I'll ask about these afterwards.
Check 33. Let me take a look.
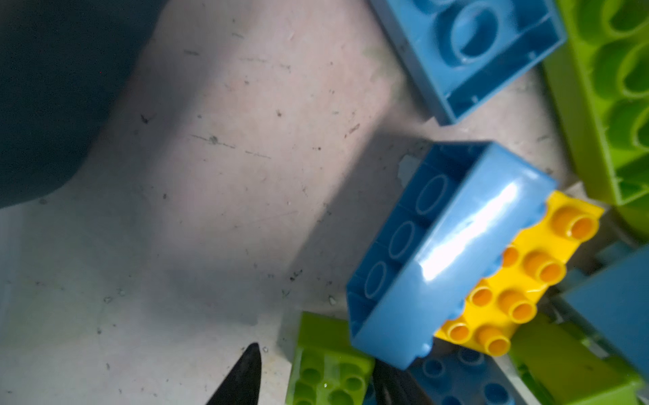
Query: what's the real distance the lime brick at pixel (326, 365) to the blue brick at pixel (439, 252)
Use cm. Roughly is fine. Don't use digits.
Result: six centimetres
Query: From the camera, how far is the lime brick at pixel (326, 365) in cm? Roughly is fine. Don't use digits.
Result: nine centimetres
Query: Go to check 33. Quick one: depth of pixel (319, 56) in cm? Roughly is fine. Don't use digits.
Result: seven centimetres
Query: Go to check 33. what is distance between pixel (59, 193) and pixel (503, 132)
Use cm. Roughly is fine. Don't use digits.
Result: seventeen centimetres
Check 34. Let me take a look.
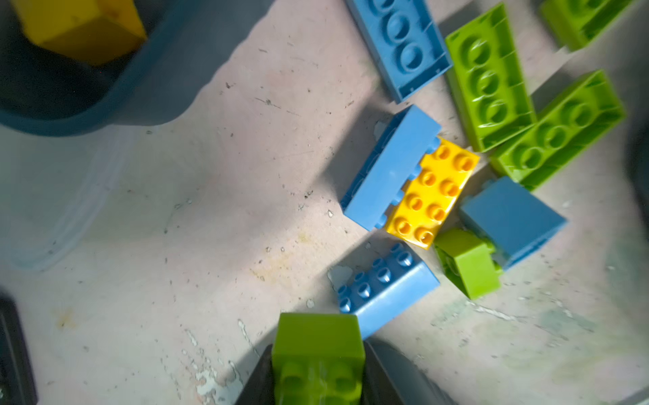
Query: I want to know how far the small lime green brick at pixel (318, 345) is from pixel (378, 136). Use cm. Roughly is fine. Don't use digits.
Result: twelve centimetres
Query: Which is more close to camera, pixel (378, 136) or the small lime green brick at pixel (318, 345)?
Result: the small lime green brick at pixel (318, 345)
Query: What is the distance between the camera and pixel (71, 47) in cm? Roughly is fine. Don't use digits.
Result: twelve centimetres
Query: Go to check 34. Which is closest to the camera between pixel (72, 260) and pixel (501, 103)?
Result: pixel (501, 103)
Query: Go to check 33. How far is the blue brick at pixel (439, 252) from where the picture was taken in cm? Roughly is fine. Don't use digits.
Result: six centimetres
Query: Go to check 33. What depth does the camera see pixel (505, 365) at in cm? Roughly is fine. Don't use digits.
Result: eleven centimetres
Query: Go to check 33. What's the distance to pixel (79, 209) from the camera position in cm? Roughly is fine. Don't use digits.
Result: ten centimetres
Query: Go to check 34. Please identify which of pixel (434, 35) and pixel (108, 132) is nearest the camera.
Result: pixel (434, 35)
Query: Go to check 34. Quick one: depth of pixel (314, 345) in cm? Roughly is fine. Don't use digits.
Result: seven centimetres
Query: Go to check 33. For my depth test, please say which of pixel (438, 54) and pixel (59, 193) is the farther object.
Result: pixel (59, 193)
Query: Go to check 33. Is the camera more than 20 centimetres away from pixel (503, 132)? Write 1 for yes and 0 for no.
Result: 0
